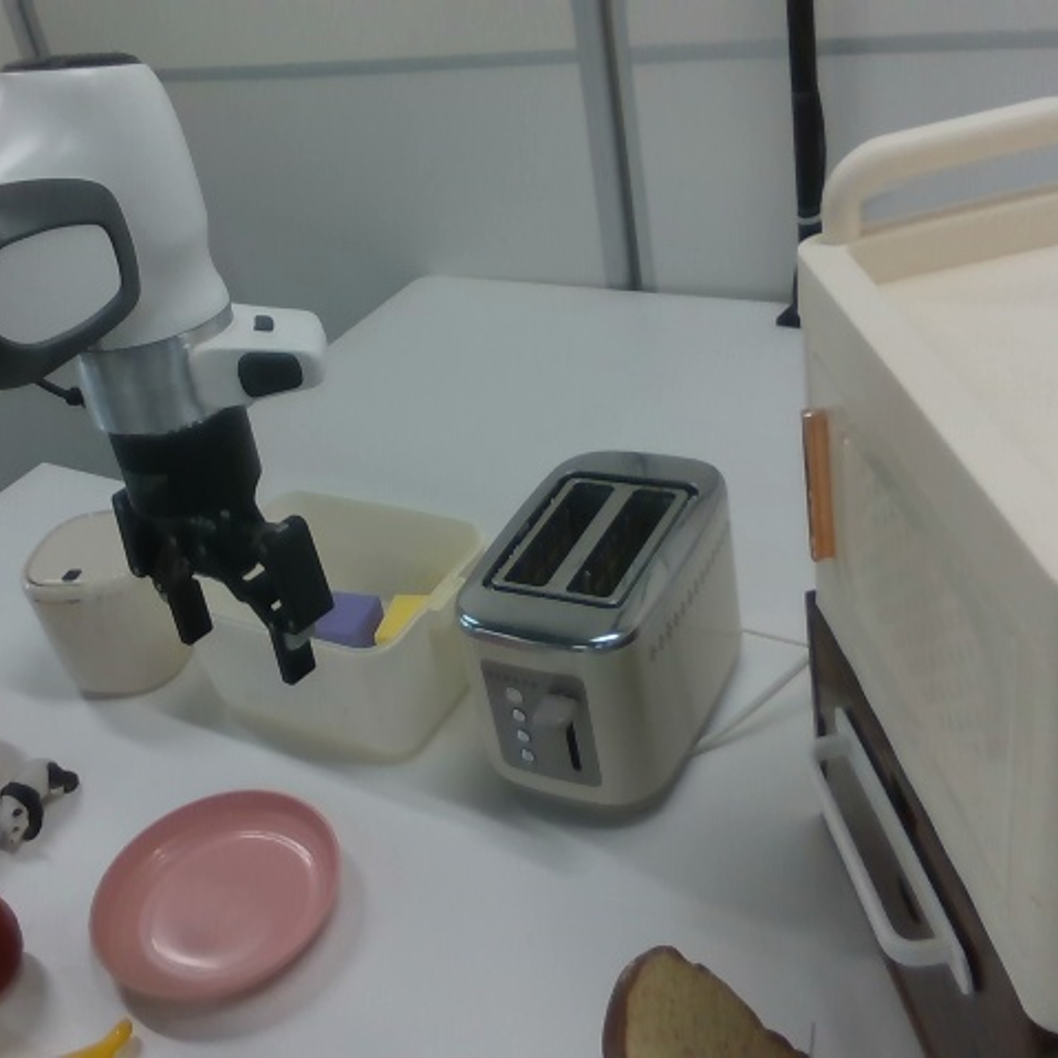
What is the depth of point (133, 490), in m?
0.719
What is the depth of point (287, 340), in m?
0.679
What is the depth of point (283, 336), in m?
0.683
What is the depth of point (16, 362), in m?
0.595
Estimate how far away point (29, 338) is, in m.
0.590
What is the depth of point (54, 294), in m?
0.592
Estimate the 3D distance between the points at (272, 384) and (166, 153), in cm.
12.4
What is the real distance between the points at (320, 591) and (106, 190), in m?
0.239
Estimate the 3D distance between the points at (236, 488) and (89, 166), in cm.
18.7
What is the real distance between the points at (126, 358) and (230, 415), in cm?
7.2
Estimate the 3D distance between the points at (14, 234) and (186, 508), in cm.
18.5
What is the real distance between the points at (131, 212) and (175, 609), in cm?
26.7
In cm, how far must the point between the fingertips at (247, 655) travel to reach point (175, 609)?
5.3
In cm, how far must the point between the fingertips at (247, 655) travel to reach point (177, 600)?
5.5
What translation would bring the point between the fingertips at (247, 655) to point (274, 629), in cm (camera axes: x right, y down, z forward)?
2.0, -2.0, -6.0
